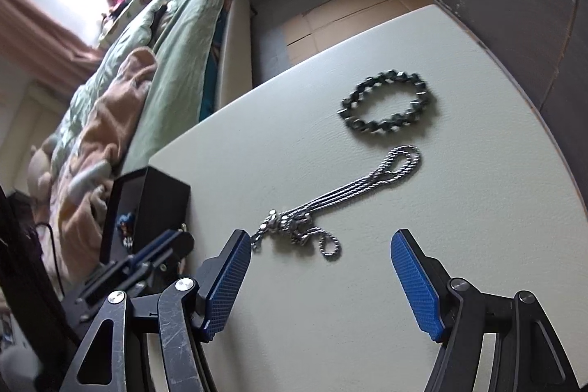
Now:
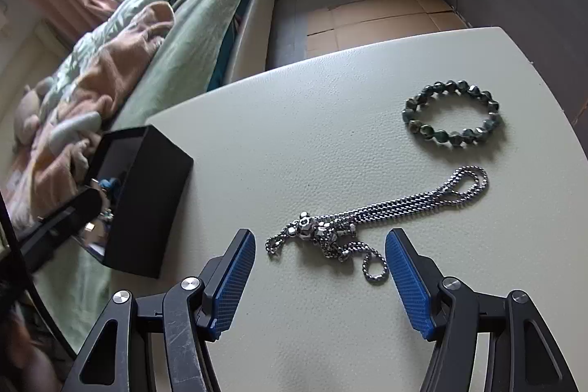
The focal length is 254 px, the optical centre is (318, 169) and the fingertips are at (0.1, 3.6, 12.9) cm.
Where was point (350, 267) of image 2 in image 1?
[311, 249]
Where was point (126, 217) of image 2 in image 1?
[142, 244]
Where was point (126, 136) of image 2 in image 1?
[133, 177]
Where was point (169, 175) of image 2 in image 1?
[172, 202]
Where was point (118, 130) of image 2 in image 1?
[126, 173]
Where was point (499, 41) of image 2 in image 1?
[437, 18]
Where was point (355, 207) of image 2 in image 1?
[309, 199]
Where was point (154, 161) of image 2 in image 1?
[157, 195]
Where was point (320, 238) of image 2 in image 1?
[283, 229]
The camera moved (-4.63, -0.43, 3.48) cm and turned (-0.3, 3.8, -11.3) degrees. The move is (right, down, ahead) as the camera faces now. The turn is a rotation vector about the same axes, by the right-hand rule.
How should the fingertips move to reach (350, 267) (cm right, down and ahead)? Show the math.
In image 1: (311, 249)
Lens distortion: small
Without the rotation = (311, 249) rotated by (0.3, -3.8, 11.3) degrees = (279, 243)
Disparity in x = 279 - 350 = -71 px
Pixels from centre = 279 - 318 = -39 px
Depth = (focal length * move right - pixels from centre * move ahead) / disparity = (254 * (-4.63) - (-39) * 3.48) / (-71) = (-1176.02 - (-135.72)) / (-71) = -1040.3 / (-71) = 14.7 cm
Right of the camera: about 2.0 cm
Down from the camera: about 5.9 cm
Offset = (right, down, depth) - fingertips = (2.0, 5.9, 14.7) - (0.1, 3.6, 12.9) = (1.9, 2.3, 1.8) cm
Would the fingertips close on that exact spot? no
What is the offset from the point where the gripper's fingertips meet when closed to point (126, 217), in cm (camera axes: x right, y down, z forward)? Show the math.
In image 1: (142, 244)
Lens distortion: too large to triangulate
Depth: about 14.4 cm
Right of the camera: about -14.0 cm
Down from the camera: about 3.5 cm
Offset = (right, down, depth) - fingertips = (-14.0, 3.5, 14.4) - (0.1, 3.6, 12.9) = (-14.1, -0.1, 1.5) cm
Would the fingertips close on that exact spot? no
